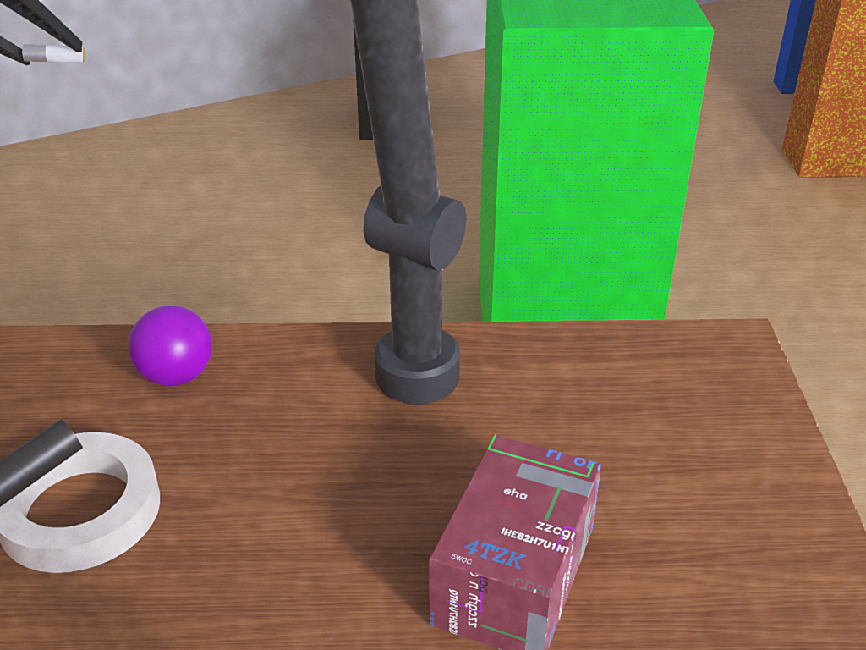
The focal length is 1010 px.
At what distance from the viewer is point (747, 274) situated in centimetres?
238.3

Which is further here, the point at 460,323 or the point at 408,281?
the point at 460,323

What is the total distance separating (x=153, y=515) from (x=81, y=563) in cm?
5.9

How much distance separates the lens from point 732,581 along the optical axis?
0.682 meters

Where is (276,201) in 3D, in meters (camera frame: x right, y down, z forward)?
(-0.411, -0.324, 2.659)

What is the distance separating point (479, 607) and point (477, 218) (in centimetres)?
201.7

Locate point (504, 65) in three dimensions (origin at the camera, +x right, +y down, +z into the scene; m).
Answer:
(0.114, -0.414, 1.611)

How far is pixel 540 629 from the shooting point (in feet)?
2.006

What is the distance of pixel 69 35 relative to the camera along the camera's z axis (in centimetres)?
85.0

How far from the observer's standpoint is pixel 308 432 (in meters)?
0.800

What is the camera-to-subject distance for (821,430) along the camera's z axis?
6.418 ft

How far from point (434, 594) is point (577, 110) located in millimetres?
1175

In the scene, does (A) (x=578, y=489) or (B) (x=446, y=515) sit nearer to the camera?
(A) (x=578, y=489)

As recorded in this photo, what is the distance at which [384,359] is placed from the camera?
2.682ft

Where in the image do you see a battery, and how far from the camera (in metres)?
[52,53], 0.873 metres

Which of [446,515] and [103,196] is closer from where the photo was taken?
[446,515]

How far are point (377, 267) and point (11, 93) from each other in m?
1.260

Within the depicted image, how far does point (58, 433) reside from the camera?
59.1cm
